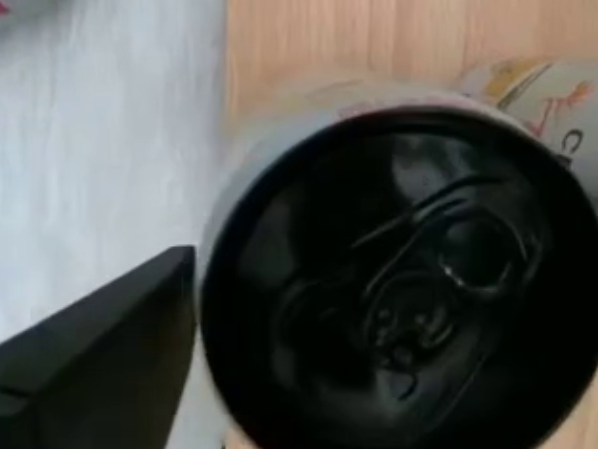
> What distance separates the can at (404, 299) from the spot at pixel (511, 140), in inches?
About 1.1 inches.
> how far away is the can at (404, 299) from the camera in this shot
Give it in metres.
About 0.093 metres.
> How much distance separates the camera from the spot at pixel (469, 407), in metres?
About 0.097 metres.
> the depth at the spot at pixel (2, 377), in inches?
About 2.6 inches.
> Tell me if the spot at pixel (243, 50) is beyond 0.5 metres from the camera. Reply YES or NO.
NO.
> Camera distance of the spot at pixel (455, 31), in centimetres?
About 22.5 centimetres.
